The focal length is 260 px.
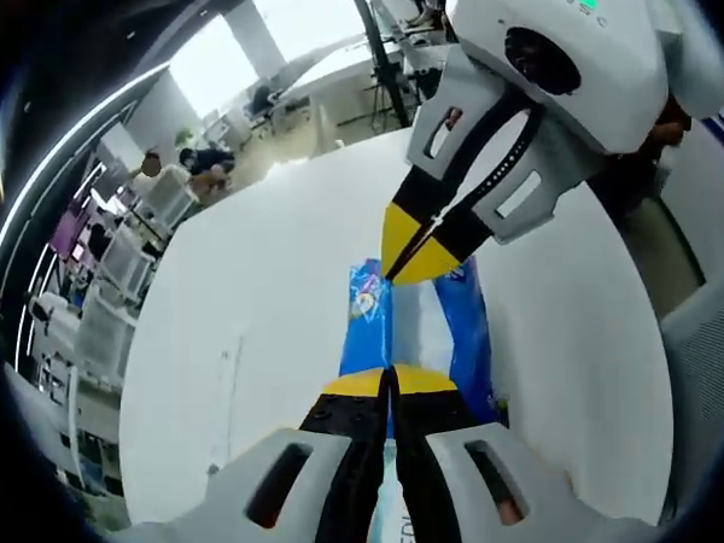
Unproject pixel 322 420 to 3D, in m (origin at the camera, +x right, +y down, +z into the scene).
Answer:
(-0.013, 0.045, 0.068)

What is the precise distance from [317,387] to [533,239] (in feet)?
1.04

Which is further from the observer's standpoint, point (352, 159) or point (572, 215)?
point (352, 159)

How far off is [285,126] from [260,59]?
1650 millimetres

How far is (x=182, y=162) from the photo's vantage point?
2.39m

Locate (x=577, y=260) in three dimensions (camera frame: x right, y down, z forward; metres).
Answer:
(0.252, -0.009, 0.222)

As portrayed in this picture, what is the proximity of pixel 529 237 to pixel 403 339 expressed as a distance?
239 millimetres

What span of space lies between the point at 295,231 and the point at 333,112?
2.42 metres

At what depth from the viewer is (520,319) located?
0.741 feet

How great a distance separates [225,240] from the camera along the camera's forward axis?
0.55 m

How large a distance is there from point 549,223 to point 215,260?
0.64m

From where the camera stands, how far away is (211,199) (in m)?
2.80

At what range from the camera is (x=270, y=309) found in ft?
1.22

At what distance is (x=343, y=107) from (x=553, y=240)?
2699 millimetres

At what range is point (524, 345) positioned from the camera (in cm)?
21.1

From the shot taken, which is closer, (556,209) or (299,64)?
(556,209)

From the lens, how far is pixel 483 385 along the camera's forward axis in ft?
0.38

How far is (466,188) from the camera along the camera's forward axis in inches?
13.49

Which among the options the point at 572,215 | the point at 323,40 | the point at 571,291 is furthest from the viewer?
the point at 323,40

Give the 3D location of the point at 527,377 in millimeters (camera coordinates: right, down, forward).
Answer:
(157, 106, 194)

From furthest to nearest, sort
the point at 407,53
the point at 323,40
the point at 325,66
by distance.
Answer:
the point at 323,40 → the point at 325,66 → the point at 407,53

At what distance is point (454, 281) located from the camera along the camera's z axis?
0.473ft

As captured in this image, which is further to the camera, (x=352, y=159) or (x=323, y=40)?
(x=323, y=40)
